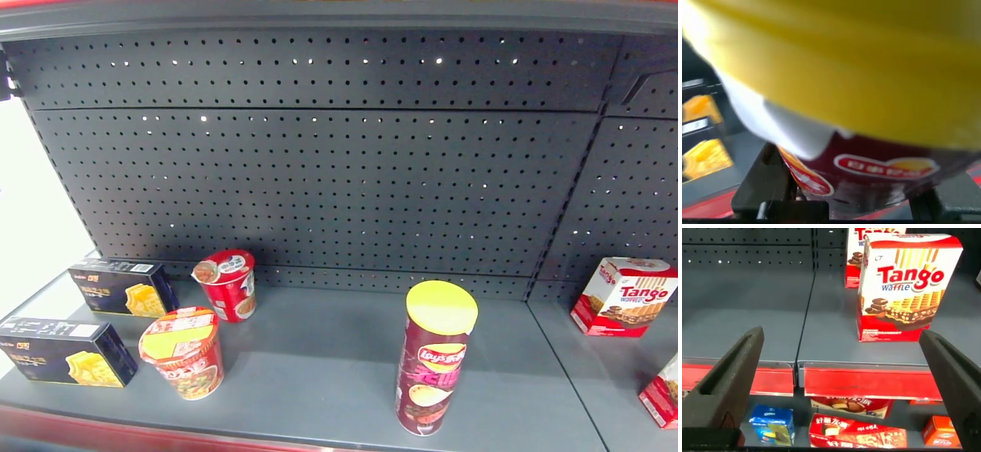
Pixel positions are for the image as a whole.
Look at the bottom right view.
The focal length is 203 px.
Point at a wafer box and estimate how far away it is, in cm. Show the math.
Pixel: (908, 287)
Edges: (859, 287), (946, 288)
Size in pixels = sqrt((946 - 859)**2 + (288 - 287)**2) = 87 px
Real size ~ 10.3 cm
Distance = focal length * real size / size in pixels = 203 * 10.3 / 87 = 24.0 cm
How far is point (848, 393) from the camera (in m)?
0.268
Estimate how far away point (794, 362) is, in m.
0.270
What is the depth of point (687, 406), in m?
0.068
